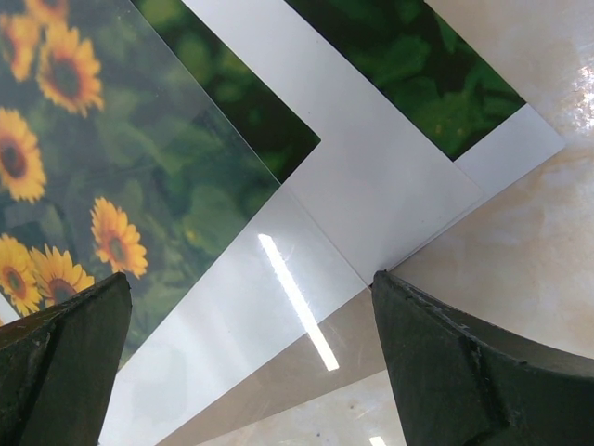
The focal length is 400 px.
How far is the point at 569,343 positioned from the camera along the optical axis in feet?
0.43

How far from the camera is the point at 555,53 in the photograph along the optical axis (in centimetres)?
11.1

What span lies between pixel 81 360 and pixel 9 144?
7.15 inches

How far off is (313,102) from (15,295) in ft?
0.85

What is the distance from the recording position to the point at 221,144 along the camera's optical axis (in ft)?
0.53

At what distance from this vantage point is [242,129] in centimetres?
15.4

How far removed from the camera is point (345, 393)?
17.2cm

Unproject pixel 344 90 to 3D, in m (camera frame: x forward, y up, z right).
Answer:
(0.135, 0.044, 0.016)

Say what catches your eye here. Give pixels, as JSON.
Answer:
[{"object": "glossy clear sheet", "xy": [240, 269]}]

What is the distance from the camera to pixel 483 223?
13.0 cm

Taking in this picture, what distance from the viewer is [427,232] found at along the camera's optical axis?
0.453 feet

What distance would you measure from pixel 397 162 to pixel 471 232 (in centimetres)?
3.2

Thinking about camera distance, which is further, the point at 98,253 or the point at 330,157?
the point at 98,253

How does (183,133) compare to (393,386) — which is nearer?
(393,386)

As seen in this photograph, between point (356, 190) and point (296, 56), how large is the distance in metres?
0.05

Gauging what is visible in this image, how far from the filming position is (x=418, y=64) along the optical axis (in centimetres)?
12.4

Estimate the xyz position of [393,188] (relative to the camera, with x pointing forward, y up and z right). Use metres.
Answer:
(0.138, 0.012, 0.032)

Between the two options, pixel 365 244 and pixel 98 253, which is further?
pixel 98 253
